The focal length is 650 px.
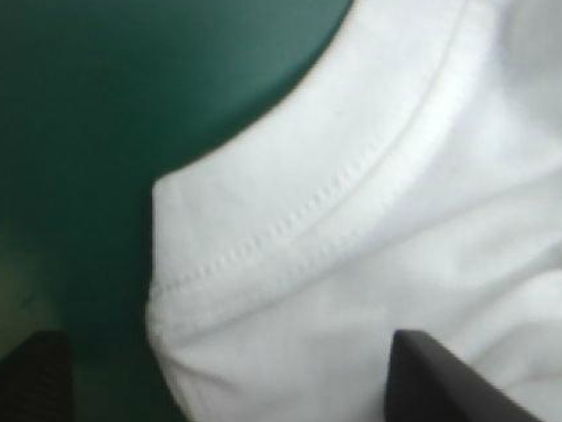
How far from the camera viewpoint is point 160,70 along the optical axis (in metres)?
0.120

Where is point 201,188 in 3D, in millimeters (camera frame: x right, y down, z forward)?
(-15, -4, 124)

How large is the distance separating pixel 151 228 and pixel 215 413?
4.1 cm

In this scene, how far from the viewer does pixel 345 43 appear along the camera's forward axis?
124 mm

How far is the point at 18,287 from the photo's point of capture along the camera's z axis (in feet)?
0.418

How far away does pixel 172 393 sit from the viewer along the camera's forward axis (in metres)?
0.136

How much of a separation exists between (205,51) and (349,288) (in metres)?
0.055

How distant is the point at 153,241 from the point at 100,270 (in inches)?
0.53

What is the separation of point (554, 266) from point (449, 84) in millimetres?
45

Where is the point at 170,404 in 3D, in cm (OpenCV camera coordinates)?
(-2.4, 4.2, 14.0)

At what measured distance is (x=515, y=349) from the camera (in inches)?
5.53

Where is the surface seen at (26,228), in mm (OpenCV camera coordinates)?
(-50, 4, 125)

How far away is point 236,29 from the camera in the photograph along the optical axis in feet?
0.400

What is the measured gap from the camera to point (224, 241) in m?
0.124

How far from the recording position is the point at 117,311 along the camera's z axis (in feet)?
0.432

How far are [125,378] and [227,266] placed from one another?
0.036 metres

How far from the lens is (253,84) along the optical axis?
0.125 meters

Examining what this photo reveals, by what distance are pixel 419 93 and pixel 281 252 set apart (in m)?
0.040
